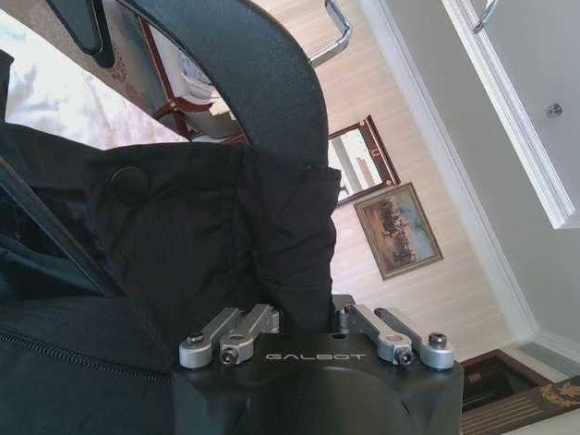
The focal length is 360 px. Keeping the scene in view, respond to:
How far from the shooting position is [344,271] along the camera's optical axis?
11.922 ft

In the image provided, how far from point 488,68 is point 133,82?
111.86 inches

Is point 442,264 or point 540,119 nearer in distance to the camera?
point 540,119

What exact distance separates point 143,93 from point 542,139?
10.470 feet

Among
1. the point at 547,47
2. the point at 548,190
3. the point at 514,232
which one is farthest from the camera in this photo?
the point at 514,232

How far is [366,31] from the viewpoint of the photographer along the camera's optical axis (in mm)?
3811

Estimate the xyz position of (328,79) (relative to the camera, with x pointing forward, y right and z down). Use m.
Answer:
(3.805, 0.403, -1.449)

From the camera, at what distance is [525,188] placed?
2679mm

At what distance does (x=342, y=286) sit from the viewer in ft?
11.889

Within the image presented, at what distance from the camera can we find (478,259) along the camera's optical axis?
11.474ft

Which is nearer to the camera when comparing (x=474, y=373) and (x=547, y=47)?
(x=547, y=47)

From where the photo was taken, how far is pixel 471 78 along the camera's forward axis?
109.25 inches

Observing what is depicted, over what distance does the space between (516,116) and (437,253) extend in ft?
4.772

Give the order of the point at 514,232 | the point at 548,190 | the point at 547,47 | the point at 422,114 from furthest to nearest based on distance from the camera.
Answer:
the point at 422,114, the point at 514,232, the point at 548,190, the point at 547,47

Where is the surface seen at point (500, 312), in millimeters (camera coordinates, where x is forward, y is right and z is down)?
(3437, 2002, 908)

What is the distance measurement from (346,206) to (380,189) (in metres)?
0.377

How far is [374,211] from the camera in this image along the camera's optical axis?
11.911 feet

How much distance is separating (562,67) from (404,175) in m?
1.696

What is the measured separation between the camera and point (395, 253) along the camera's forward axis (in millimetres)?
3579

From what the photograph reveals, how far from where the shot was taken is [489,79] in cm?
262.1

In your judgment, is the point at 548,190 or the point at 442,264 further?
the point at 442,264

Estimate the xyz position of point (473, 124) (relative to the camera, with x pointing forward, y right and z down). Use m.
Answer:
(3.033, 1.537, -0.783)

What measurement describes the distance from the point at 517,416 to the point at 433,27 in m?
2.970
